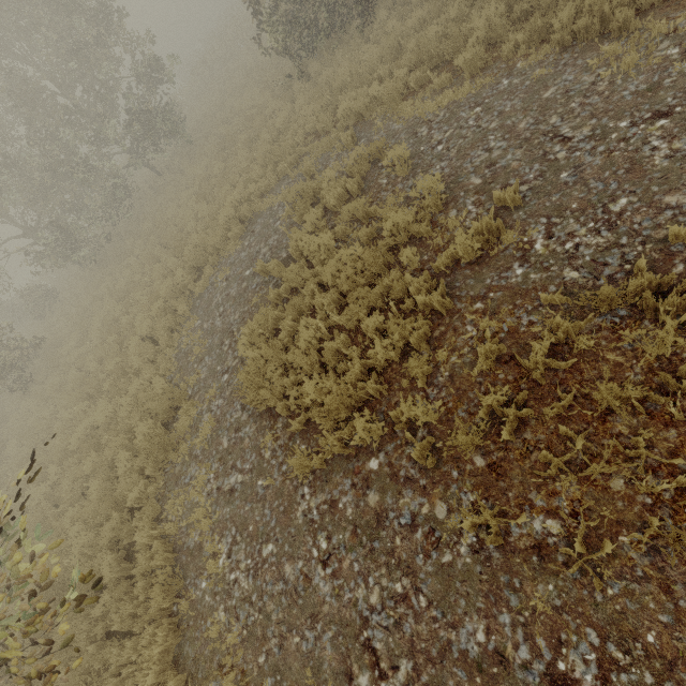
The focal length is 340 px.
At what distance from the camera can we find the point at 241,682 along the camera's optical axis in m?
4.45

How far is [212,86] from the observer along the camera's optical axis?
88.2 feet

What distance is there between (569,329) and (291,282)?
5362 mm

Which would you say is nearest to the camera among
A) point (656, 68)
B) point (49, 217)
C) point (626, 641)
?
point (626, 641)

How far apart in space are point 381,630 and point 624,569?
2594 mm

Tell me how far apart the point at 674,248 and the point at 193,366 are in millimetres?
9676

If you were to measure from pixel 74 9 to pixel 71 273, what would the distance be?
16.8 metres

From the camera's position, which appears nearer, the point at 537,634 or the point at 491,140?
the point at 537,634

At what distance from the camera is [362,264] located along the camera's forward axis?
6531mm

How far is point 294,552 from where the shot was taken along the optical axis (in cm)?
502

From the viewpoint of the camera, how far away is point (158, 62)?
57.8 feet

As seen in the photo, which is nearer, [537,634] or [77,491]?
[537,634]

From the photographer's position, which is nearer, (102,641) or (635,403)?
(635,403)

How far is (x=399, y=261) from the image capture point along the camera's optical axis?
6570 millimetres

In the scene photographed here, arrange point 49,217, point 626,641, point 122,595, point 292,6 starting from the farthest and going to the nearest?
point 49,217, point 292,6, point 122,595, point 626,641

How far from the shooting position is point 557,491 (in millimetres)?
3604

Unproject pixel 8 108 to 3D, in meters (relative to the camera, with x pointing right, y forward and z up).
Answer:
(-18.20, 18.64, 12.73)

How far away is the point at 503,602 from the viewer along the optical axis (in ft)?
11.3

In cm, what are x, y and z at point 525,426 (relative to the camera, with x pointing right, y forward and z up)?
(216, 405, -98)

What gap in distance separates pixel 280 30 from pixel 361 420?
15.3 meters

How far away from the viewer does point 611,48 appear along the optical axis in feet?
18.9

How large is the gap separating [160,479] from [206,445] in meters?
1.49
